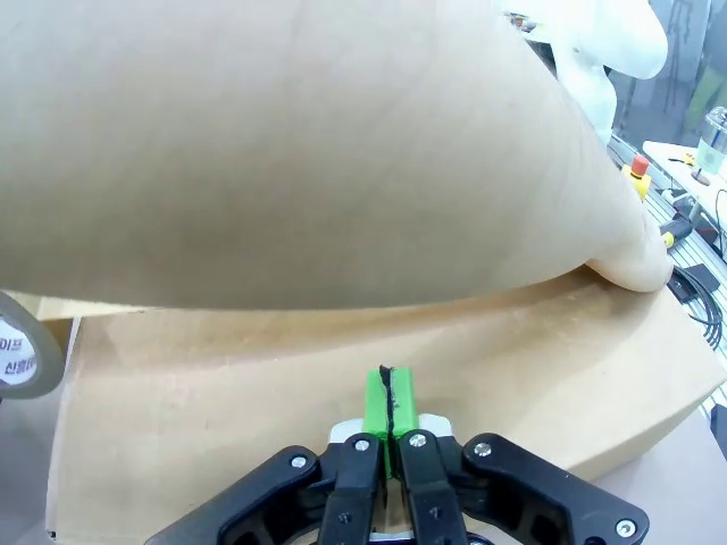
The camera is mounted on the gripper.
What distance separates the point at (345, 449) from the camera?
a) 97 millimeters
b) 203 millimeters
a)
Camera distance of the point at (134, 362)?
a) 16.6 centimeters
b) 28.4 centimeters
a)
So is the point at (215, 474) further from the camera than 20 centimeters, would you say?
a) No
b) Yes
a)
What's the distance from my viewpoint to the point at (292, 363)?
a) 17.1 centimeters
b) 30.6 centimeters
a)
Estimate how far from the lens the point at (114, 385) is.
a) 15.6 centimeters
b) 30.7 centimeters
a)
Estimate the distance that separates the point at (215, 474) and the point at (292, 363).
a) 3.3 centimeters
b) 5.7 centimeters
b)
